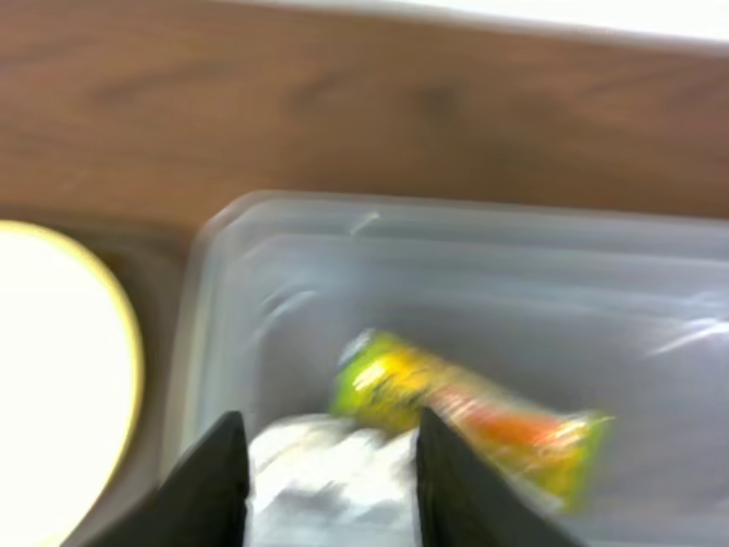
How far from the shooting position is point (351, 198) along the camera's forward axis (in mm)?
316

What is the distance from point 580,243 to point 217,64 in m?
0.267

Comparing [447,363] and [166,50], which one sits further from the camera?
[166,50]

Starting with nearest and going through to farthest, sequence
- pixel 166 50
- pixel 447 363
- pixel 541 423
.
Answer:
pixel 541 423 → pixel 447 363 → pixel 166 50

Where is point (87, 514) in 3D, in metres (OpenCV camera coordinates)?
(-0.140, 0.122, 0.236)

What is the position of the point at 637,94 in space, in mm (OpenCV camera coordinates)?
(196, -129, 371)

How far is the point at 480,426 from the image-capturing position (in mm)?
244

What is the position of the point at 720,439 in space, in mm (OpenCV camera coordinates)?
(198, 93, 291)

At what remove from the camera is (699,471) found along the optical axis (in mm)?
284

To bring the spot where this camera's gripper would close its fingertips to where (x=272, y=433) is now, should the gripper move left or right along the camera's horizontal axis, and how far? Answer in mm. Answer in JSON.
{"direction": "left", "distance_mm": 38}

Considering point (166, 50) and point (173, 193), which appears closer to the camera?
point (173, 193)

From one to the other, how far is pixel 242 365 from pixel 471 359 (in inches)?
5.12

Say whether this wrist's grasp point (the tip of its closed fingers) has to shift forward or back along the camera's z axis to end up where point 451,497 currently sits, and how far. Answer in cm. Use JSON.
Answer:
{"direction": "back", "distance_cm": 2.6}

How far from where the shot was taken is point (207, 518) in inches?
2.50

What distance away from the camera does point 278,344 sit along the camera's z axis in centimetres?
27.4

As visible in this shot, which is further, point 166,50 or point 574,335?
point 166,50

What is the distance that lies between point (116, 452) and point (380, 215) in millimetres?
190

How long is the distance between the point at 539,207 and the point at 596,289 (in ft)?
0.207

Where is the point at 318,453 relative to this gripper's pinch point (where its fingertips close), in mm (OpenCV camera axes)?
(-14, 52, 141)

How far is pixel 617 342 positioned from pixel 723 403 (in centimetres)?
6.6

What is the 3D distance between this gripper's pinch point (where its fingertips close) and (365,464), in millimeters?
151

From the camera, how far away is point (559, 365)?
0.294m

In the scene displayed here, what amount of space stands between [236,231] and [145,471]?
144mm

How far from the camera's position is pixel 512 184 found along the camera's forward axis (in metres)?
0.334

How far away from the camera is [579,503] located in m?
0.270

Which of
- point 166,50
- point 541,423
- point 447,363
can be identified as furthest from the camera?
point 166,50

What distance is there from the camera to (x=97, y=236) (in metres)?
0.284
